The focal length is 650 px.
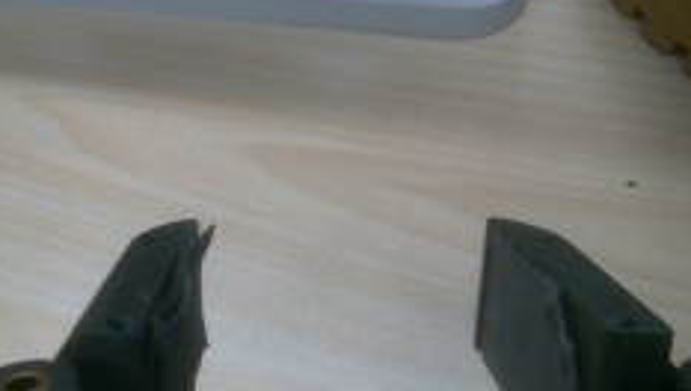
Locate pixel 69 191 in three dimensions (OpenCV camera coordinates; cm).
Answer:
(-8.2, -0.1, 18.5)

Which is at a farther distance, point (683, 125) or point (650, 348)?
point (683, 125)

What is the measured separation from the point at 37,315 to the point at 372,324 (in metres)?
0.09

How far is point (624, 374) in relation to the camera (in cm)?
7.2

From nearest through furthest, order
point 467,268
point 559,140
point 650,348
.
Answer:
point 650,348
point 467,268
point 559,140

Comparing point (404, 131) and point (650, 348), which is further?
point (404, 131)

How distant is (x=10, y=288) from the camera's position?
166mm

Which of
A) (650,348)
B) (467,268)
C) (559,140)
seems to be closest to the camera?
(650,348)

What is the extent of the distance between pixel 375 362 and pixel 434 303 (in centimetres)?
2.1

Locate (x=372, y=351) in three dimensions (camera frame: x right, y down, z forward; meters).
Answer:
(0.006, 0.037, 0.152)

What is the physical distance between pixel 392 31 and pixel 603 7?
67mm

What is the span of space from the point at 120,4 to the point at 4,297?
0.12 m

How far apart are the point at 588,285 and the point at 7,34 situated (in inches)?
8.85

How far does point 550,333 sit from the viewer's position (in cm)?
8.1

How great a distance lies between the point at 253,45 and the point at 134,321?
0.527 feet

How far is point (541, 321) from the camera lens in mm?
83

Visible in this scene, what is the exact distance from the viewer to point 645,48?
0.20 m

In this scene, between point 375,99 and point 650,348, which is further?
point 375,99

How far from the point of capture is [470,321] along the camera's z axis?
155 mm

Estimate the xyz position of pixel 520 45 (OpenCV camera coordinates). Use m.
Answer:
(0.054, -0.046, 0.208)

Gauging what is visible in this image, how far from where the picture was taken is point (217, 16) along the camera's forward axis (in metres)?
0.23

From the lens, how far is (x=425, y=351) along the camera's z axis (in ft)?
0.50

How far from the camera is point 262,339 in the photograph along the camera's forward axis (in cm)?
15.5
